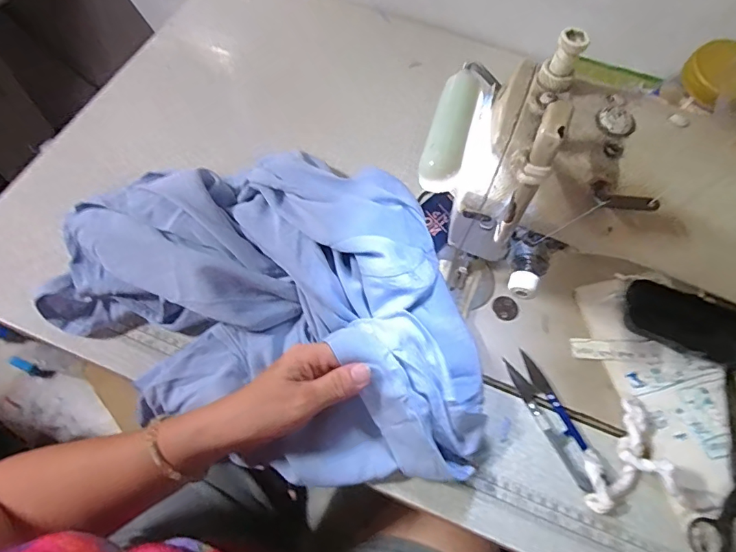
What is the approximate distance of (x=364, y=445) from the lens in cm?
36.6

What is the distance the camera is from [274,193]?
0.420 metres

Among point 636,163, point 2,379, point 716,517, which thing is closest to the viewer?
point 636,163

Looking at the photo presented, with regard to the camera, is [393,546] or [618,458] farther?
[393,546]

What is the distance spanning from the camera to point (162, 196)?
1.302 ft

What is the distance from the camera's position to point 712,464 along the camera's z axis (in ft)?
1.255

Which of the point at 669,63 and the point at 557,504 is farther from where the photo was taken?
the point at 669,63

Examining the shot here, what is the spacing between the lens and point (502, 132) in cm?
25.8

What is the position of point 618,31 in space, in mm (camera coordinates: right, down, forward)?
(278, -272, 523)

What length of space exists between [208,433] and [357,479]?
4.56 inches

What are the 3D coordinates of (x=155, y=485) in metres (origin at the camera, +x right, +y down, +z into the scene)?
(-0.160, 0.158, 0.355)

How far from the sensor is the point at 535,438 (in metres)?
0.388

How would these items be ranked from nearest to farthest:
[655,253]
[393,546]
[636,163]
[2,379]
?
[636,163] → [655,253] → [393,546] → [2,379]

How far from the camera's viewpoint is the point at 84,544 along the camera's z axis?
27.5cm

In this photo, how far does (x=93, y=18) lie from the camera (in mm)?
737

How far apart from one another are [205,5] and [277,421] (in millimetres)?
524

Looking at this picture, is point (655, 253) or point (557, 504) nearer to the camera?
point (655, 253)

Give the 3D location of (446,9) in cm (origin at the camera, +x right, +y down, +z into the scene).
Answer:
(9.7, -32.8, 58.0)

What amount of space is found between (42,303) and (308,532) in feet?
2.697

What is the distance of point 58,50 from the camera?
2.433 ft

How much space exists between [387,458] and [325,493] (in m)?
0.762

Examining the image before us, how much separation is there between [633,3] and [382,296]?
0.430m

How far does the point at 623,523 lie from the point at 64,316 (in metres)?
0.490
